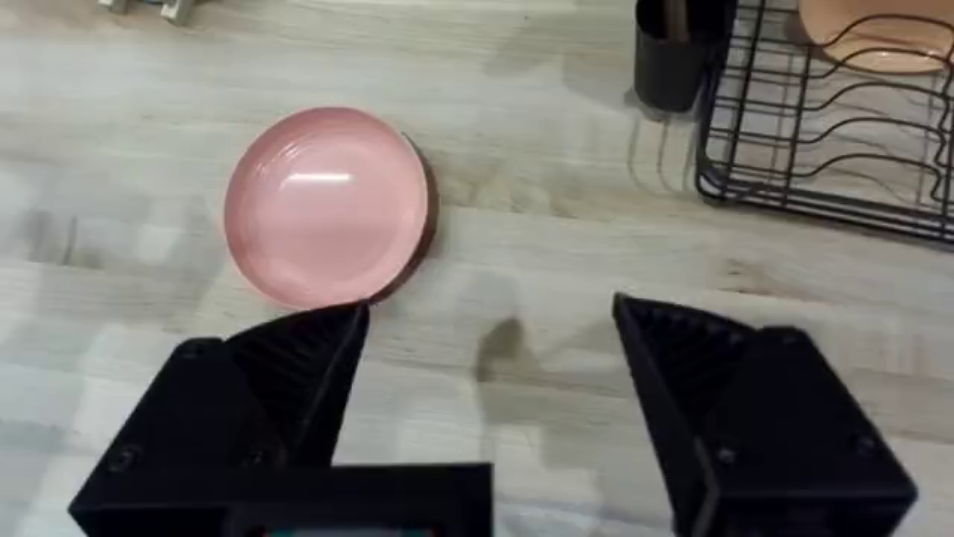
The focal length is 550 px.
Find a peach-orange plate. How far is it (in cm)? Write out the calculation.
Location: (330, 196)
Opposite edges: (225, 221), (433, 191)
Span in pixels = sqrt((433 - 225)**2 + (221 - 191)**2) = 210 px
Physical span ~ 18.2 cm
Distance = focal length * physical span / span in pixels = 550 * 18.2 / 210 = 47.7 cm
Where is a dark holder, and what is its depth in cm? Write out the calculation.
Location: (671, 60)
Opposite edges: (635, 56), (711, 56)
Span in pixels = 711 - 635 = 76 px
Physical span ~ 4.8 cm
Distance = focal length * physical span / span in pixels = 550 * 4.8 / 76 = 34.7 cm
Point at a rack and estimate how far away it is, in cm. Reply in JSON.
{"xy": [826, 136], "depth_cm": 43.4}
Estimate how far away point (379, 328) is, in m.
0.45
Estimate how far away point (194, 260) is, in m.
0.48
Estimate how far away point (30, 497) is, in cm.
45.9
